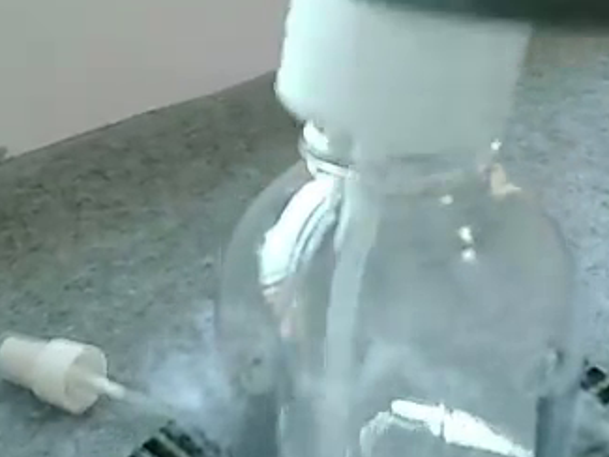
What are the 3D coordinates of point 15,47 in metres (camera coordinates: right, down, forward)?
(-0.156, -0.098, 0.466)

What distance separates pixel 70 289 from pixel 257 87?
0.827ft

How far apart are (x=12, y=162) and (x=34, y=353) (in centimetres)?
21.2

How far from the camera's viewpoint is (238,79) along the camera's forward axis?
571 millimetres

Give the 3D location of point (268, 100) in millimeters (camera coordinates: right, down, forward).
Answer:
(-24, -86, 567)

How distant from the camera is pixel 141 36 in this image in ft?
1.69

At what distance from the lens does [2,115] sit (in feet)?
1.55

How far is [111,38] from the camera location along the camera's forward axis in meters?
0.50

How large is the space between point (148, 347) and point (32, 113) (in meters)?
0.21

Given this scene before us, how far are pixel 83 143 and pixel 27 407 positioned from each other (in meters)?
0.23

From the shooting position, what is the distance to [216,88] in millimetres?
560

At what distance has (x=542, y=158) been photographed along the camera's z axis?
1.563 ft

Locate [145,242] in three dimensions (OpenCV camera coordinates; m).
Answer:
(-0.077, 0.007, 0.410)

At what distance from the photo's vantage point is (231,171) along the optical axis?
0.47 metres

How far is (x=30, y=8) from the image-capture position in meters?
0.47

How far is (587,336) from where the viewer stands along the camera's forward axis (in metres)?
0.33
